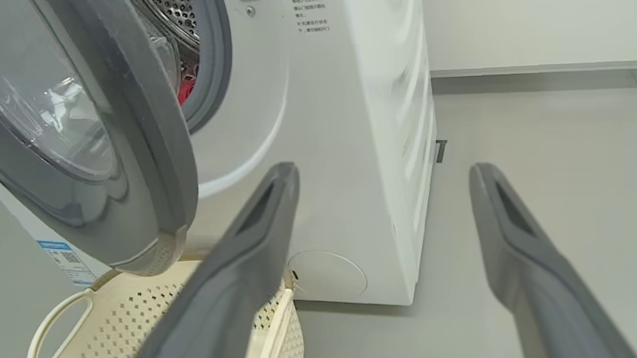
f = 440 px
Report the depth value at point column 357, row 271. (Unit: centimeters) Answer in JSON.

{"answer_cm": 49.8}

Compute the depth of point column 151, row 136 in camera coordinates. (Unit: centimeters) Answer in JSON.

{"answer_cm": 23.6}

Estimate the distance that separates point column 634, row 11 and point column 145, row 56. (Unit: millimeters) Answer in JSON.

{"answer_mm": 826}

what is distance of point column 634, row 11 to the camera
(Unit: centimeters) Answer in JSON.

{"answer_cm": 69.3}

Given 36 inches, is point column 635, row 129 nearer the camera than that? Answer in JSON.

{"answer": true}

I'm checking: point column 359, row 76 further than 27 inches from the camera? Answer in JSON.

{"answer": false}

